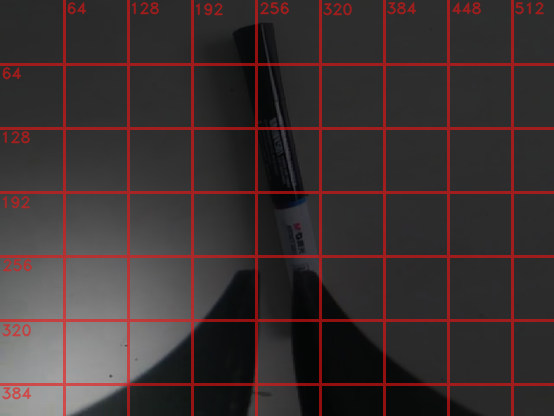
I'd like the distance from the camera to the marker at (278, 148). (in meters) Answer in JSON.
{"result_m": 0.182}
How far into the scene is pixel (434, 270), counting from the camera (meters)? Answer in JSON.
{"result_m": 0.202}
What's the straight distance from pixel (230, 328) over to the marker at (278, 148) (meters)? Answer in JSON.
{"result_m": 0.108}
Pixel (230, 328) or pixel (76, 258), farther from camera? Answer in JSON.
{"result": "pixel (76, 258)"}
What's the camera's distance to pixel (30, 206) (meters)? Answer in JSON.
{"result_m": 0.205}
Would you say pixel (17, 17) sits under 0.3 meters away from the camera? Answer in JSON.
{"result": true}
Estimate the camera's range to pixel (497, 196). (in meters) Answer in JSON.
{"result_m": 0.193}
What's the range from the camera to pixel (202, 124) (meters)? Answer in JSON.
{"result_m": 0.192}
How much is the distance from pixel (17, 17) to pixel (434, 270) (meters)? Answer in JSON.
{"result_m": 0.218}
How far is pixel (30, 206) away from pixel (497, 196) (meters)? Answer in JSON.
{"result_m": 0.217}
